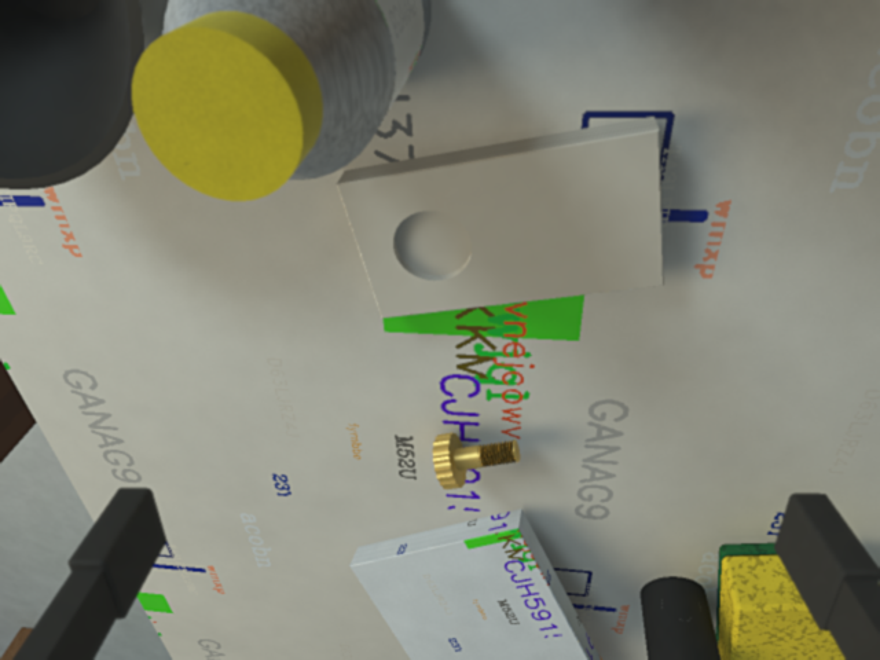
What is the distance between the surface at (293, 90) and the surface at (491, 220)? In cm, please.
11.1
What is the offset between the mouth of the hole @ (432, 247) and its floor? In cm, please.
0.4
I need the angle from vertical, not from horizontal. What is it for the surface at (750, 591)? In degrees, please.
0
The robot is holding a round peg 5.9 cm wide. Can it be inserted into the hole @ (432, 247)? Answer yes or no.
no
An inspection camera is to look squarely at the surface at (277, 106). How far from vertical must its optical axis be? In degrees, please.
0
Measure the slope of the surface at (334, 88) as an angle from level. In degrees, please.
61
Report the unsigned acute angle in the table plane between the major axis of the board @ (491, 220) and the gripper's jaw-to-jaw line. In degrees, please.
12
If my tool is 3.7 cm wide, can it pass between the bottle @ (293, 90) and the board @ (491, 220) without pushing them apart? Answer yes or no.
no
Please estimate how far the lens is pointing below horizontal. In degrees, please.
53
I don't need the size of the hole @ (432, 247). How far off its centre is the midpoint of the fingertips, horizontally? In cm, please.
3.0
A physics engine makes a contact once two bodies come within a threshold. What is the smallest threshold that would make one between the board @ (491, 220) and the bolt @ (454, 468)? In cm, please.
6.5
